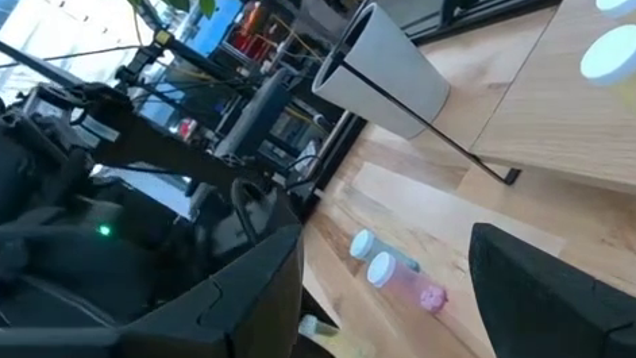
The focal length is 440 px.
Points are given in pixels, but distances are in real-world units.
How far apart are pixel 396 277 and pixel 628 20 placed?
0.22 metres

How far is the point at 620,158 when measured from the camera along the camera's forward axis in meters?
0.21

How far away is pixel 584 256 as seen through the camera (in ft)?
0.84

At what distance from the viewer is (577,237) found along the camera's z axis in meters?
0.27

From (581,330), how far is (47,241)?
0.24 m

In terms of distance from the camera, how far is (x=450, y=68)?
1.937 ft

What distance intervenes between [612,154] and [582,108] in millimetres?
47

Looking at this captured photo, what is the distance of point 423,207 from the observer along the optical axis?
18.00 inches

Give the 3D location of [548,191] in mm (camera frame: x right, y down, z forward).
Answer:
(169, 9, 310)

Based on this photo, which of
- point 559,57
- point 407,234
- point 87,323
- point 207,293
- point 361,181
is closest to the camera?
point 207,293

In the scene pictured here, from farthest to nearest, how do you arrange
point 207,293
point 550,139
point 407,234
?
1. point 407,234
2. point 550,139
3. point 207,293

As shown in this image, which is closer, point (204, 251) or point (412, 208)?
point (204, 251)

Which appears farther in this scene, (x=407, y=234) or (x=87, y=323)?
(x=407, y=234)

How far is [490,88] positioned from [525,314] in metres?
0.43

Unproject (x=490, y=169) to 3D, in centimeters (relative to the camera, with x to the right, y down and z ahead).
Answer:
(15.3, -0.8, 37.7)

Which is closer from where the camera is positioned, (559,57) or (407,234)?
(559,57)

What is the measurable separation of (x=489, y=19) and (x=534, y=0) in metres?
0.10

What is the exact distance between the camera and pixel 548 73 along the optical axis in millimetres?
303

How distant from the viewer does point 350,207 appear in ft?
2.09

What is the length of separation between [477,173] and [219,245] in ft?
0.79

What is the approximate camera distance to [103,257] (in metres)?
0.23

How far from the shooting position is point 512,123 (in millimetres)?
309

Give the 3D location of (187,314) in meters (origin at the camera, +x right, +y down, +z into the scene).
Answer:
(-0.019, 0.019, 0.065)
